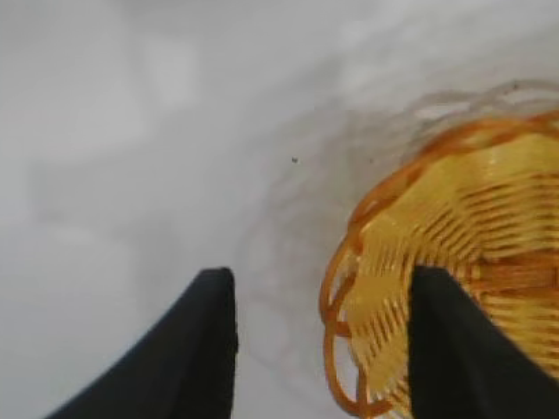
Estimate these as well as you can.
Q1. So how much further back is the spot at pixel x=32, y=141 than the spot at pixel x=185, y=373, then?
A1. About 15.6cm.

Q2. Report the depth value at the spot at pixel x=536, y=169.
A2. About 21.0cm.

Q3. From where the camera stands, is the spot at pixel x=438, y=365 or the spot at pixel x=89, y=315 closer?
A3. The spot at pixel x=438, y=365.

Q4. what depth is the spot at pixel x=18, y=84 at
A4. About 24.1cm.

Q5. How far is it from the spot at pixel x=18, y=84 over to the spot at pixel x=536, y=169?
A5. About 16.7cm.

